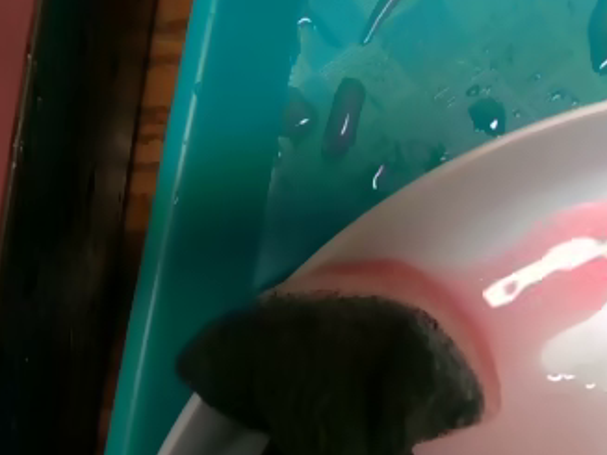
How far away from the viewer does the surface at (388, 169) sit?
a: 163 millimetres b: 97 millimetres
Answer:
b: 97 millimetres
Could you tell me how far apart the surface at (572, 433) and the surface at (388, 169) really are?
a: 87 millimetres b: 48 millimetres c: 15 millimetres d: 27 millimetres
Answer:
b: 48 millimetres
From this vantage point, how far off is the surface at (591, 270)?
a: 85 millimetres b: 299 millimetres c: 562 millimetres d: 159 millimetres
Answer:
a: 85 millimetres
